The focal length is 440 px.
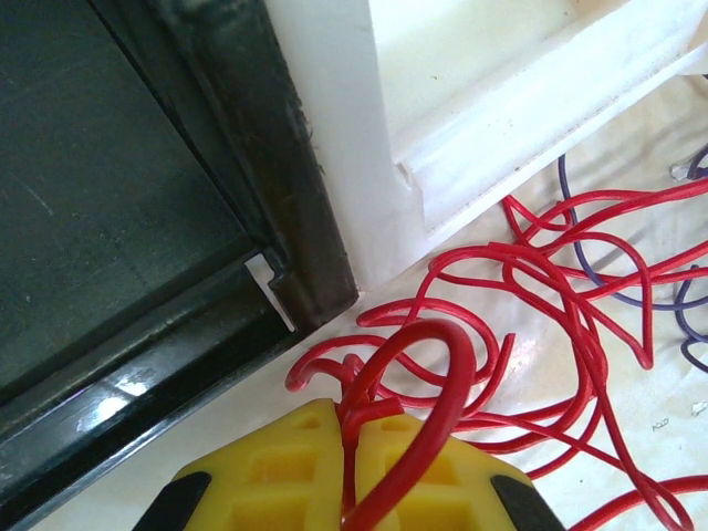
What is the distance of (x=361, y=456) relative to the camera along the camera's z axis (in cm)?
6.9

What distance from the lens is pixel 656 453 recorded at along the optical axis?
0.144 meters

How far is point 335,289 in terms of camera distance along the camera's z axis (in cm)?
8.1

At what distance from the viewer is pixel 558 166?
135mm

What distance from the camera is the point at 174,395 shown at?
0.262 feet

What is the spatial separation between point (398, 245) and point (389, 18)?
3.00 inches

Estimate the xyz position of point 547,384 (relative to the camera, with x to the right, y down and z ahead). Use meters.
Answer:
(0.063, 0.036, 0.136)

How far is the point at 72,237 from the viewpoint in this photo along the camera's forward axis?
4.13 inches

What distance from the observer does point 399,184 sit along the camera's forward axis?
0.072 m

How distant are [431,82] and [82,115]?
9.3cm

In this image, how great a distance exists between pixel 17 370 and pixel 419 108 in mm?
124

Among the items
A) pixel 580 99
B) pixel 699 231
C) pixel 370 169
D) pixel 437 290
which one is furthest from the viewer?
pixel 699 231

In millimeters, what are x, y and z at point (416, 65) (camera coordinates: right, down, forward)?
(20, -58, 123)

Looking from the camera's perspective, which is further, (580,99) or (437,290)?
(437,290)

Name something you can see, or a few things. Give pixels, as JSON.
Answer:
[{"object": "red cable", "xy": [553, 293]}]

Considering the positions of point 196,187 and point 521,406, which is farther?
point 521,406

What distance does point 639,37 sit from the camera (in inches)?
3.68

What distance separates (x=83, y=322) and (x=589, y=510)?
0.161 metres
